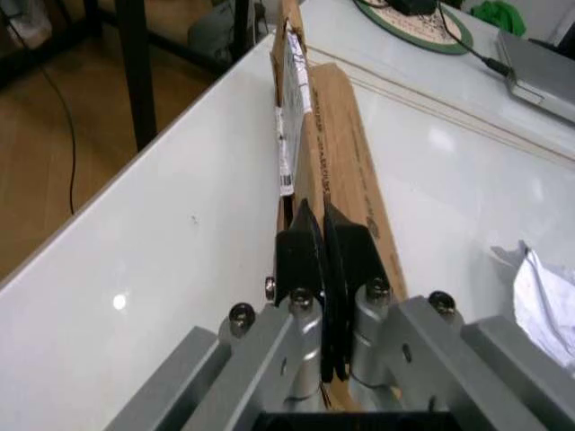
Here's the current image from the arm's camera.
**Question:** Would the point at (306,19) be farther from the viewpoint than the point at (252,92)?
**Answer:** yes

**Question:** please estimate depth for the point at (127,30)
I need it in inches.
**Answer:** around 29.4in

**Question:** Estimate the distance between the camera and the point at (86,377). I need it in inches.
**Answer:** around 5.2in

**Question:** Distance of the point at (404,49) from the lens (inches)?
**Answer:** around 16.3in

